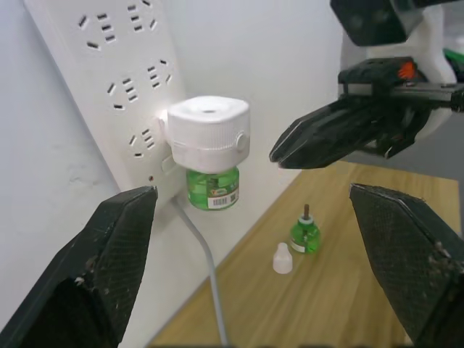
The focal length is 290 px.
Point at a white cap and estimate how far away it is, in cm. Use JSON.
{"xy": [283, 262], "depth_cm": 39.4}
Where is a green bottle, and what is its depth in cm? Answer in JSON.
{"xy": [212, 191], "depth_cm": 22.3}
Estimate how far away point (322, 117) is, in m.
0.170
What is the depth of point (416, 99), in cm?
15.9
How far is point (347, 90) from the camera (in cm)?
18.9
